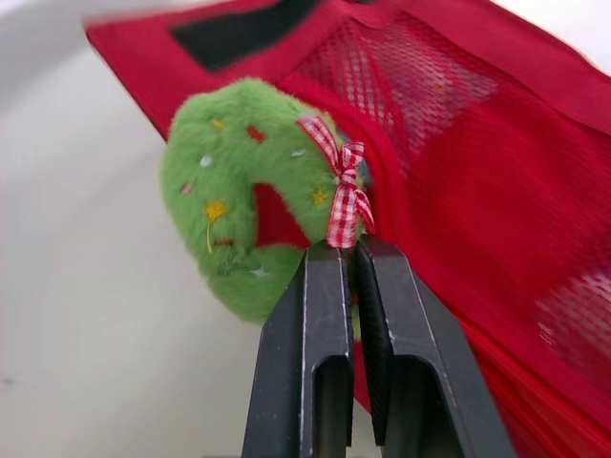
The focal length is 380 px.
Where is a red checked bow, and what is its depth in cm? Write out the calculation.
Position in the image: (350, 202)
Endpoints: (329, 129), (356, 235)
Span in pixels = √((356 − 329)² + (235 − 129)²) = 109 px
Actual span ≈ 2.9 cm
Depth = focal length × actual span ÷ span in pixels = 380 × 2.9 ÷ 109 = 10.1 cm
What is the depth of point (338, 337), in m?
0.06
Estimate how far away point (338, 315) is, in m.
0.06
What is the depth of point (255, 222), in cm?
11.3
